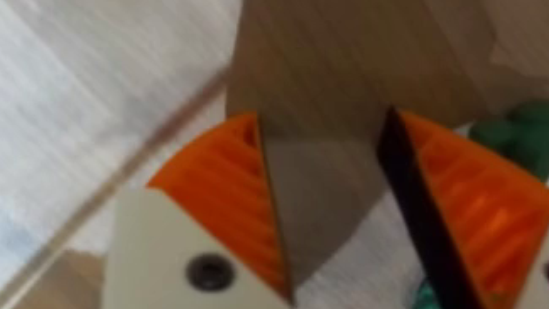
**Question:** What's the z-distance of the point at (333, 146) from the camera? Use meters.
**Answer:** Roughly 0.198 m.

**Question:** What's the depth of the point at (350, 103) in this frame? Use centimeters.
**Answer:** It's 19.1 cm away.

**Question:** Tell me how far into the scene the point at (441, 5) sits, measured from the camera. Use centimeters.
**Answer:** Depth: 18.2 cm.

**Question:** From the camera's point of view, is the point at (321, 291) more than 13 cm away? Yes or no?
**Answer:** Yes.

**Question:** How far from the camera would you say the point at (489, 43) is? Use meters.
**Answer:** The camera is 0.192 m from the point at (489, 43).

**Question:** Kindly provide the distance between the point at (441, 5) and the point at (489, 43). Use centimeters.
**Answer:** 2.0 cm or so.

